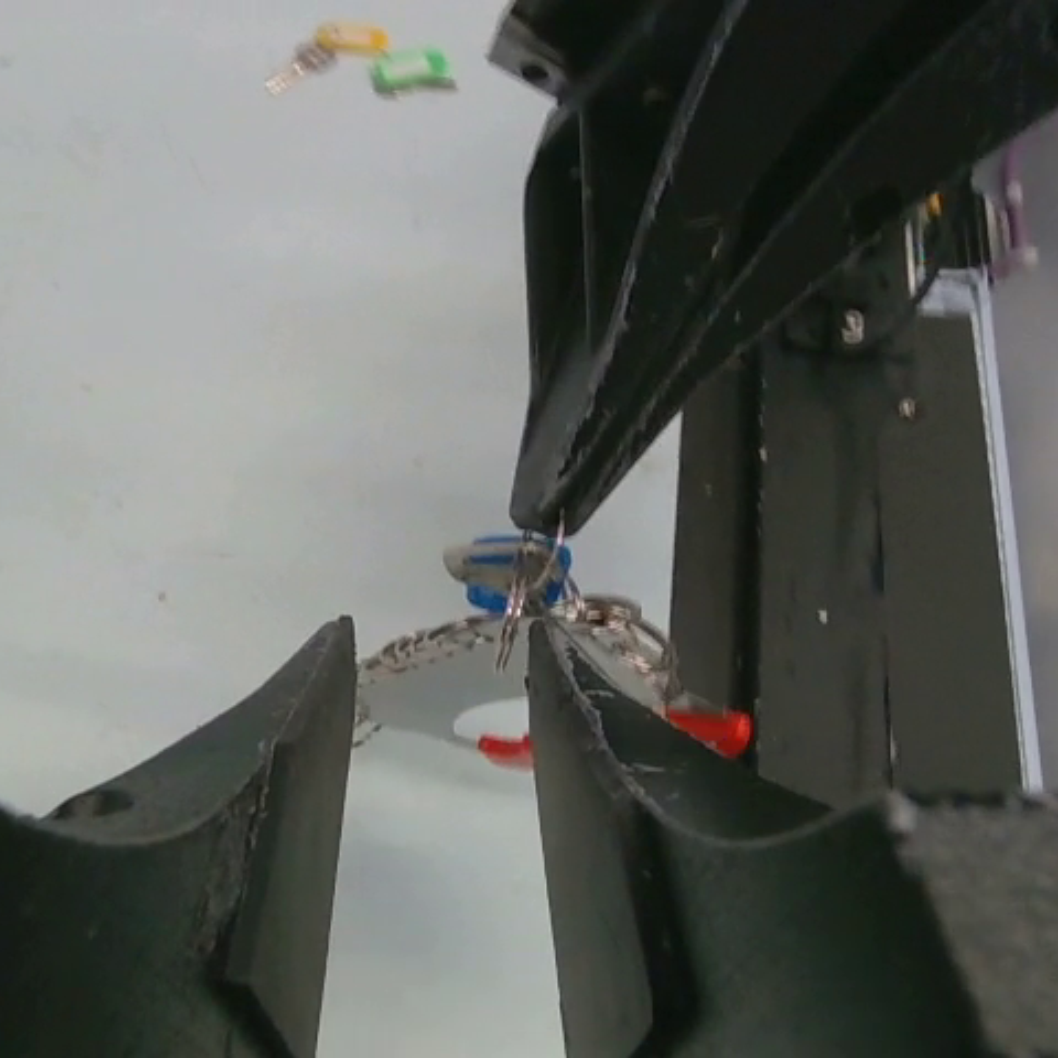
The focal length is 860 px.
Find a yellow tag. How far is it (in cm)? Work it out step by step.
Position in the image: (349, 38)
Opposite edges: (316, 34), (388, 43)
Span in pixels = √((388 - 316)² + (43 - 34)²) = 73 px
Real span ≈ 5.1 cm
Depth = focal length × real span / span in pixels = 860 × 5.1 / 73 = 60.1 cm
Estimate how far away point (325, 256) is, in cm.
50.8
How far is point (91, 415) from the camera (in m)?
0.468
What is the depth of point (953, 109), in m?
0.131
